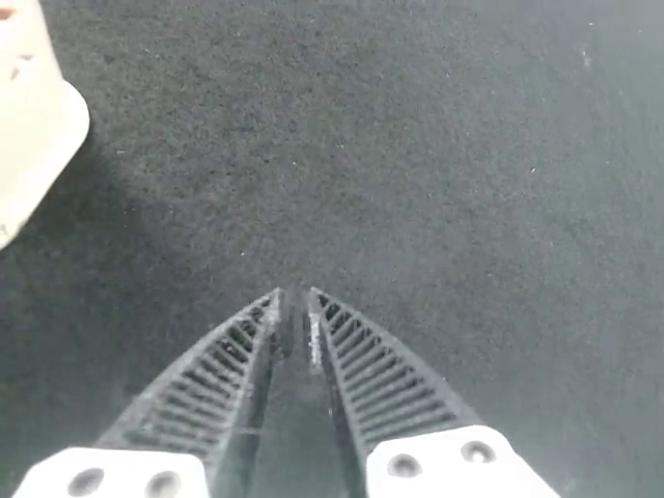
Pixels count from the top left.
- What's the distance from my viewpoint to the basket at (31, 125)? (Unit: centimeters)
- 13 cm
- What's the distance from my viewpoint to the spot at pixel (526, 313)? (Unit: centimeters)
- 20 cm
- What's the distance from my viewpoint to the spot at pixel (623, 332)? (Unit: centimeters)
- 21 cm
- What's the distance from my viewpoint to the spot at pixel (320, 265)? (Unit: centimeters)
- 18 cm
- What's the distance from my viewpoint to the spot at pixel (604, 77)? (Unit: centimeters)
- 26 cm
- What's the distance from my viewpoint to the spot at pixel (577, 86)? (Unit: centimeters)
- 25 cm
